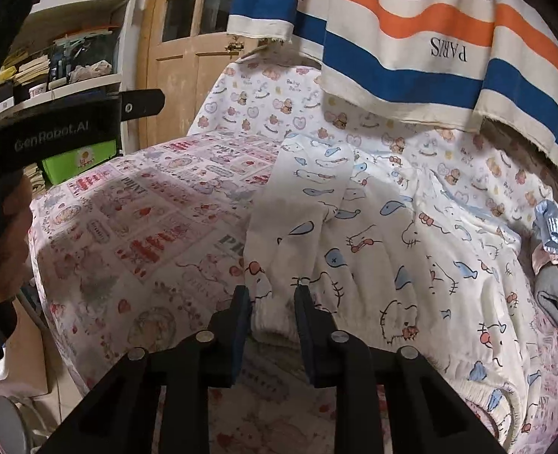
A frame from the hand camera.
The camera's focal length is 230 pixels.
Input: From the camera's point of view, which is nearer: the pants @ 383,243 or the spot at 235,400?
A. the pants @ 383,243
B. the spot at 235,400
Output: B.
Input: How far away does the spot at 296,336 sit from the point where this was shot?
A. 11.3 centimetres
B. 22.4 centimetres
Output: A.
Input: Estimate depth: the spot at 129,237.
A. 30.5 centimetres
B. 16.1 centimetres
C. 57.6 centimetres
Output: B.
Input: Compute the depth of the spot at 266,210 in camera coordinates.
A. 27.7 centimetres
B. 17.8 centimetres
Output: B.
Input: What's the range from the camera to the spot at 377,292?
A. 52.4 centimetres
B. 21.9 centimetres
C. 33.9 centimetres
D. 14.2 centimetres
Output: D.
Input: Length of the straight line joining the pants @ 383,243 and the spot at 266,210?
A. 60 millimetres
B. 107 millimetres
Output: B.
